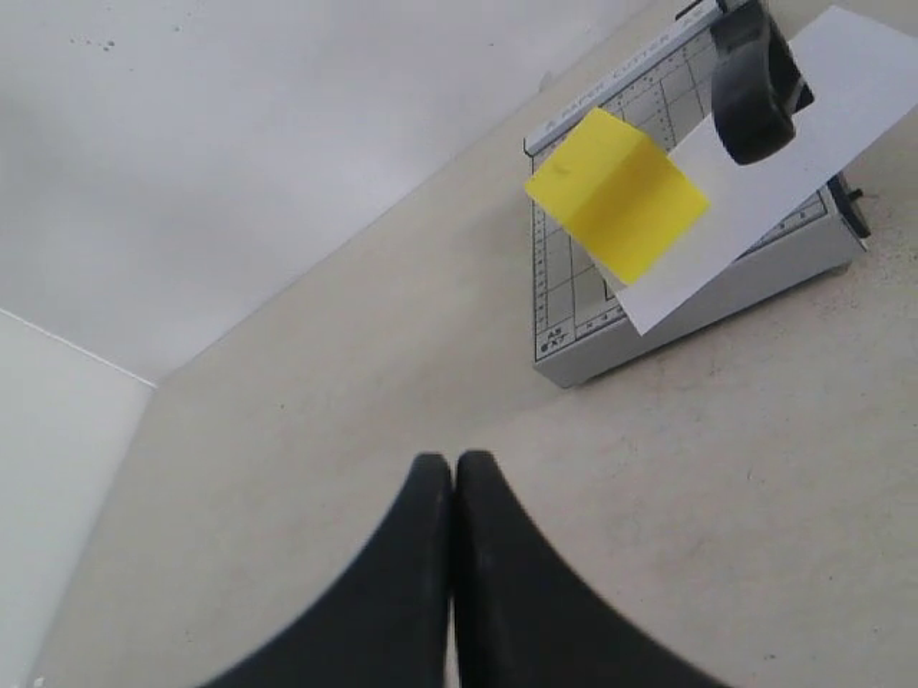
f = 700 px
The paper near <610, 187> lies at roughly 14.1 inches from the camera.
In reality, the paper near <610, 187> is 3.3 inches wide.
